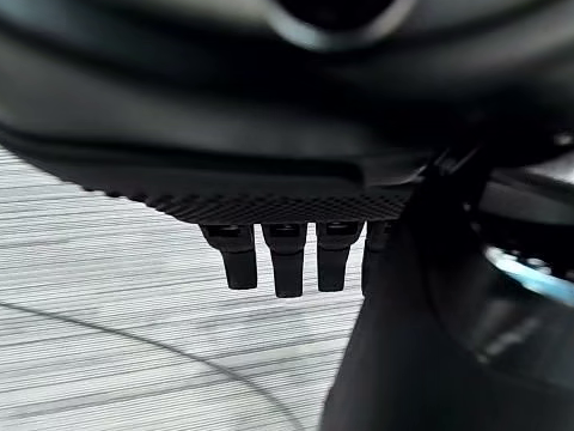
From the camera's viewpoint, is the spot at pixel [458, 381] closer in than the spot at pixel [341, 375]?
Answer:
Yes
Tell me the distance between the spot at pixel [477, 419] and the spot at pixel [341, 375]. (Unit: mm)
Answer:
36 mm
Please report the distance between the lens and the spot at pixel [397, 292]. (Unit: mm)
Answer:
73 mm
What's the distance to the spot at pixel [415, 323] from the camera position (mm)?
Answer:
69 mm
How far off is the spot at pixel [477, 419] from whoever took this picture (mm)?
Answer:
64 mm
